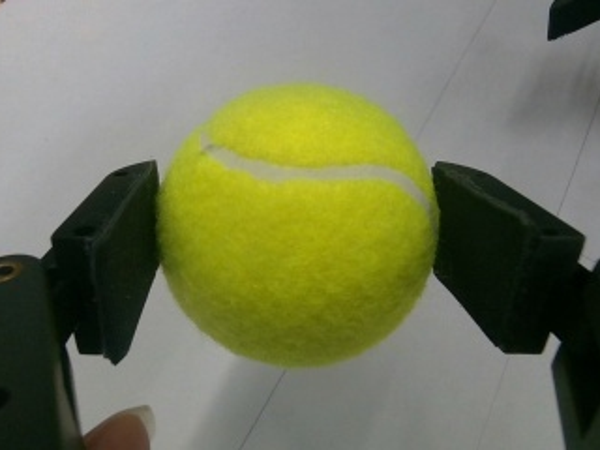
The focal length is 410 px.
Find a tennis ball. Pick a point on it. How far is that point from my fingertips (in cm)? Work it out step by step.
Where the fingertips would meet: at (286, 207), depth ~ 10.8 cm
Tennis ball: at (299, 212), depth ~ 6.5 cm
Ahead = object depth - fingertip depth = 6.5 - 10.8 = -4.3 cm
Right of the fingertips ~ 0.0 cm
Down from the fingertips ~ 0.3 cm
Straight-line distance = sqrt(ahead**2 + right**2 + down**2) = sqrt((-4.3)**2 + 0.0**2 + 0.3**2) = 4.3 cm
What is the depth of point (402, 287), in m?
0.07
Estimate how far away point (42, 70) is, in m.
0.26
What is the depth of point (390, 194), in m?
0.07
